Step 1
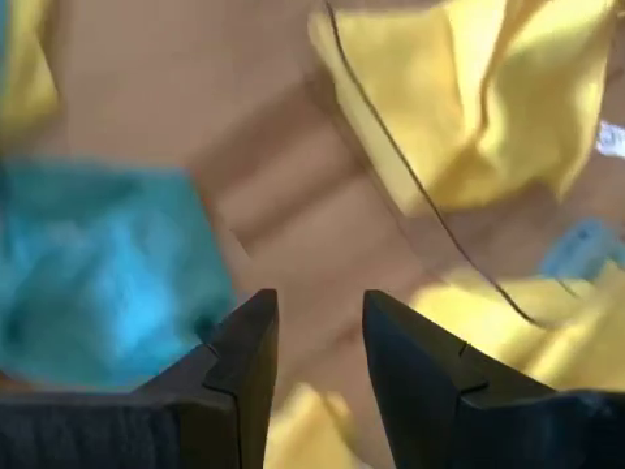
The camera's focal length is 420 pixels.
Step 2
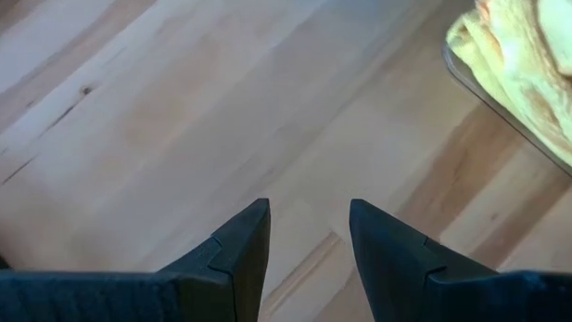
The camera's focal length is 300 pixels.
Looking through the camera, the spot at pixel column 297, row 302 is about 202 mm away.
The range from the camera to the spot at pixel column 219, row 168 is 212 mm.
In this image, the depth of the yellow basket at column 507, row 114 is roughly 218 mm.
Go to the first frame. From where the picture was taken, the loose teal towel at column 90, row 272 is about 270 mm away.
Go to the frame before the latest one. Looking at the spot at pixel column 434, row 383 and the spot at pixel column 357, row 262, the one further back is the spot at pixel column 357, row 262.
